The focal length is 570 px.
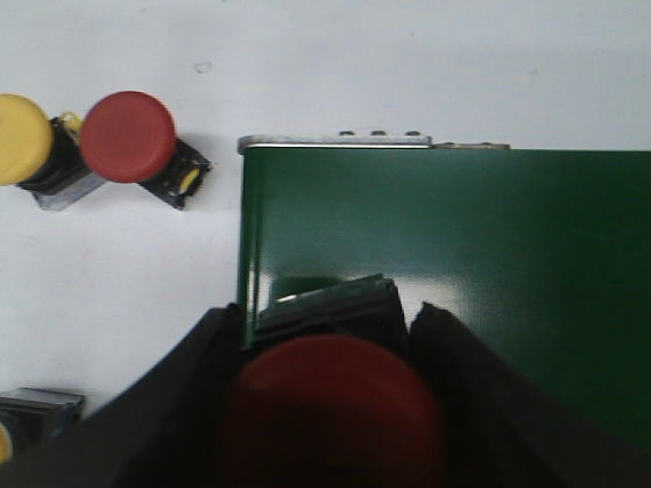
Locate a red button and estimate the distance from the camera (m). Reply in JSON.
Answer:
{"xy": [332, 430], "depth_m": 0.094}

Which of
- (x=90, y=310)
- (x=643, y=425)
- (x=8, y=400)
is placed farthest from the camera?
(x=90, y=310)

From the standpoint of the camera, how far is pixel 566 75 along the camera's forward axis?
310 mm

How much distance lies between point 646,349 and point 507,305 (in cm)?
5.7

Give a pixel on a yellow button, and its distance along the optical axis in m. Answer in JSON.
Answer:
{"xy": [4, 140], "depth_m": 0.230}

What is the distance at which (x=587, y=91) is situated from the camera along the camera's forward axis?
0.309m

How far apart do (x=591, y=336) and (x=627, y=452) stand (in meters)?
0.173

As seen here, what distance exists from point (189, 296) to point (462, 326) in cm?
20.8

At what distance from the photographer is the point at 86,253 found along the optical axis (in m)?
0.298

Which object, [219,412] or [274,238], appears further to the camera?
[274,238]

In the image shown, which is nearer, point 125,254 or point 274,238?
point 274,238

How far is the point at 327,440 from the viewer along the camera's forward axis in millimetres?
94

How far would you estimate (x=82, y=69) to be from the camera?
1.010 ft

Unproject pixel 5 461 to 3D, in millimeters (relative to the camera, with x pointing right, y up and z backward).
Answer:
(-37, -25, -68)

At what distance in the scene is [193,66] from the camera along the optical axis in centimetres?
30.9

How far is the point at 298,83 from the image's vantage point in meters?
0.308

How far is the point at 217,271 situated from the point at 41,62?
5.89 inches

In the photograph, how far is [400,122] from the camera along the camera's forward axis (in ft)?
1.005

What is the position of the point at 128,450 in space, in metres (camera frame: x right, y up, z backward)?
(-0.023, -0.024, -0.069)
